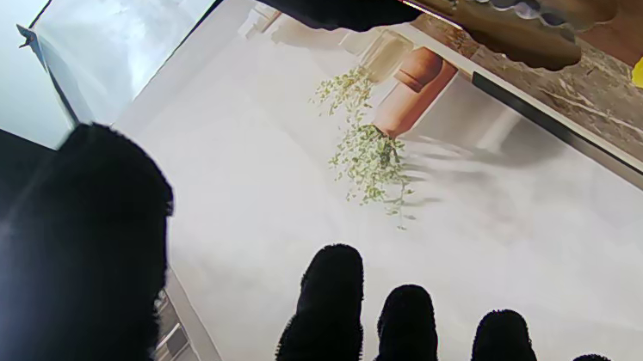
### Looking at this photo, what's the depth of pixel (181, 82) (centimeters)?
128.6 cm

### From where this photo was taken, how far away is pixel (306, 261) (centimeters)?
82.4 cm

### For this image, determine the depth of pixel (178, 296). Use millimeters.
958 mm

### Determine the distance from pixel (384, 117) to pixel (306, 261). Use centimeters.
28.9 cm

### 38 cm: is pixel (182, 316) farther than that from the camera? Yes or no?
yes

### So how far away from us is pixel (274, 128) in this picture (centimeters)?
101.6 cm

